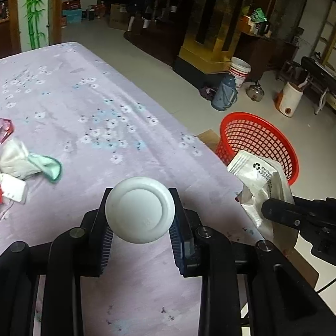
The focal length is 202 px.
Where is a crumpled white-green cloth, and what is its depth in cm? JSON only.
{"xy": [28, 161], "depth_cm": 23.4}
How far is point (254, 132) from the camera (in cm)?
45.4
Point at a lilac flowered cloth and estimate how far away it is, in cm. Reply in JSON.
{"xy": [84, 107], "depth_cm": 41.5}
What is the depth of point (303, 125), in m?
2.085
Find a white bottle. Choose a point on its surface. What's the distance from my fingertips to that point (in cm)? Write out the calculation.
Where the fingertips would meet: at (141, 194), depth ≈ 13.1 cm
White bottle: at (139, 210), depth ≈ 7.9 cm
Ahead = object depth − fingertip depth = 7.9 − 13.1 = -5.2 cm
Right of the fingertips ≈ 0.0 cm
Down from the fingertips ≈ -0.7 cm
Straight-line distance = √(ahead² + right² + down²) = √((-5.2)² + 0.0² + (-0.7)²) = 5.2 cm
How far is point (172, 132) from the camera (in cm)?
38.1
